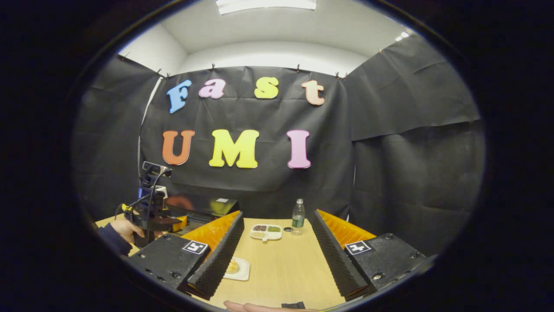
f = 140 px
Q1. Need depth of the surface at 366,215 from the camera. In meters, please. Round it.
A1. I'd estimate 0.77 m.

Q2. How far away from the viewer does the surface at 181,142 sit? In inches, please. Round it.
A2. Approximately 36 in.

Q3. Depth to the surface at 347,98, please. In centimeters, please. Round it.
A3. The depth is 107 cm.

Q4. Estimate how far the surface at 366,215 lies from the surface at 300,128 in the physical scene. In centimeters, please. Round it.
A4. I get 89 cm.

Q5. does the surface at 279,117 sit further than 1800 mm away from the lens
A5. No.

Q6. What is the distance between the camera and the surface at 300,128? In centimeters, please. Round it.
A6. I'd say 102 cm.

